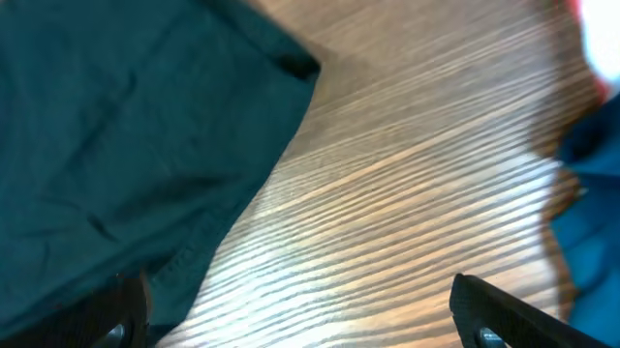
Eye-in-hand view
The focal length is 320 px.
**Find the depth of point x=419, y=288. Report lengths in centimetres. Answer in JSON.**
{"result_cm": 22.7}

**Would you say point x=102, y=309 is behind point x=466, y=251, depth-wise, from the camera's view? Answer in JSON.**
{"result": false}

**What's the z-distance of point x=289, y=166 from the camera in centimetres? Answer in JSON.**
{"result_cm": 22.3}

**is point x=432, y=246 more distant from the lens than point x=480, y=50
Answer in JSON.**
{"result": true}

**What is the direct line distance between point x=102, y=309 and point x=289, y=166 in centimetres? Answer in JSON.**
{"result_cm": 15.9}

